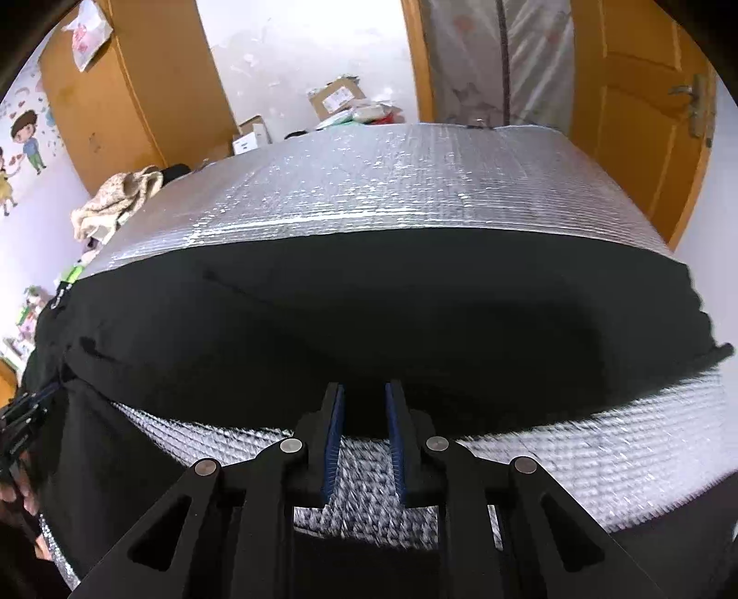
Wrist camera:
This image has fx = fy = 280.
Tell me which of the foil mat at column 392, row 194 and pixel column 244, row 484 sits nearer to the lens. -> pixel column 244, row 484
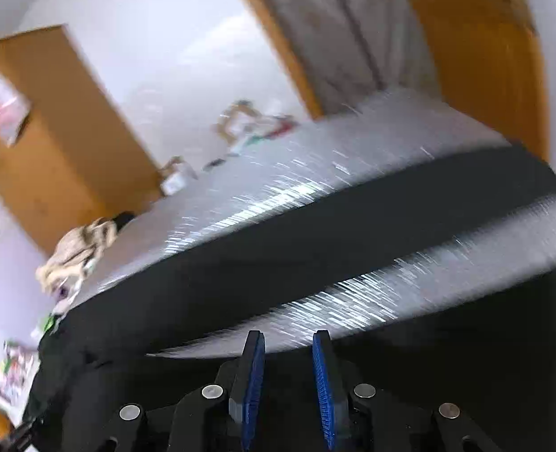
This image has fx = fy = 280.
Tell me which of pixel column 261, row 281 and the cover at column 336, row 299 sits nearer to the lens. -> cover at column 336, row 299
